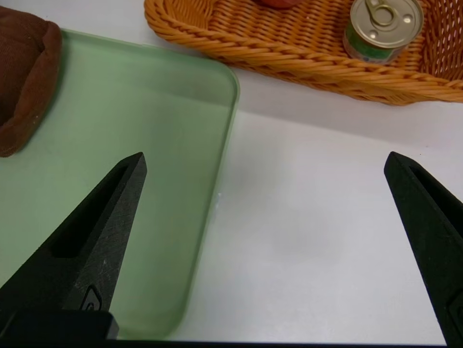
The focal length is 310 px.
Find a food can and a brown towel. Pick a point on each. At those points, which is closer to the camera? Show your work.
Food can: pixel (386, 23), depth ≈ 28.6 cm
Brown towel: pixel (8, 69), depth ≈ 25.9 cm
Depths: 25.9 < 28.6
Closer to the camera: brown towel
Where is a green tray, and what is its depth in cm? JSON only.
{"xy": [145, 98], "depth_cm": 31.7}
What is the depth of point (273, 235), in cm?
29.1
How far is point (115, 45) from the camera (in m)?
0.325
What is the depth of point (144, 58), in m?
0.326
